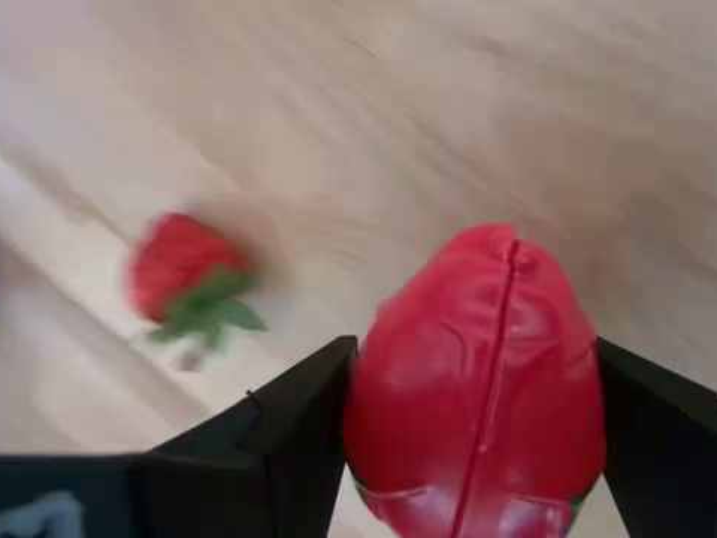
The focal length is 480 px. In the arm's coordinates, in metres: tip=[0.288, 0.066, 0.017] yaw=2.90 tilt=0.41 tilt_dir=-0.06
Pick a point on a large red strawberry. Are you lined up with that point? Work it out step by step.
Large red strawberry: at (475, 380)
Spot straight below the gripper: (464, 353)
Offset right in the picture ≈ 0.012 m
Offset up in the picture ≈ 0.019 m (measured in the arm's xy plane; from this camera angle, the point appears below the landing spot)
Picture right, in the arm's axes = (cos(yaw), sin(yaw)) = (cos(2.90), sin(2.90)) = (-0.971, 0.239)
Picture up, in the arm's axes = (-sin(yaw), cos(yaw)) = (-0.239, -0.971)
Move = offset right × picture right + offset up × picture up = 0.012 × (-0.971, 0.239) + 0.019 × (-0.239, -0.971) = (-0.016, -0.016) m
Target = tip + move = (0.288, 0.066) + (-0.016, -0.016) = (0.272, 0.050) m
Length of the move = √((-0.016)² + (-0.016)²) = 0.023 m
Lined up (within 0.02 m)? 0.023 ≥ 0.02, so no
